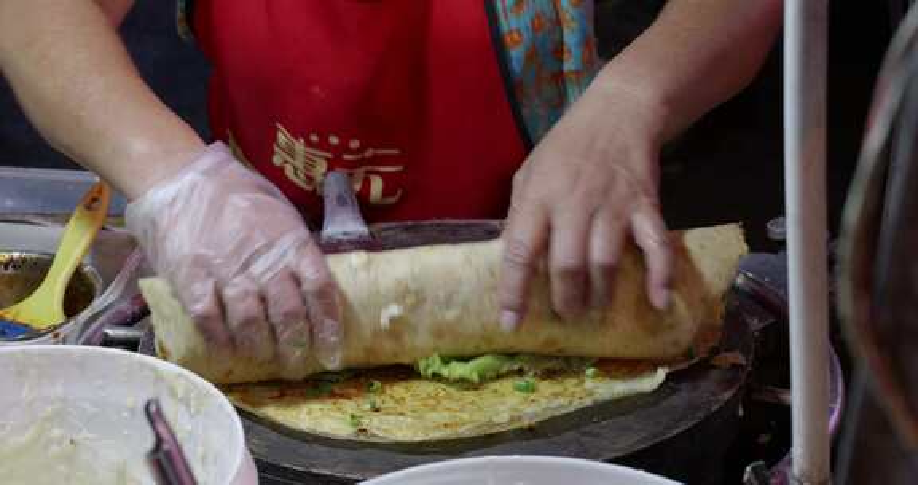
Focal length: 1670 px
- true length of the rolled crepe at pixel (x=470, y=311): 36 cm
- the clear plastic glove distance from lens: 100 cm
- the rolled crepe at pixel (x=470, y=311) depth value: 104 cm
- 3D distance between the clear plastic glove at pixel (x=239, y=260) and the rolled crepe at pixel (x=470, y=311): 15 cm
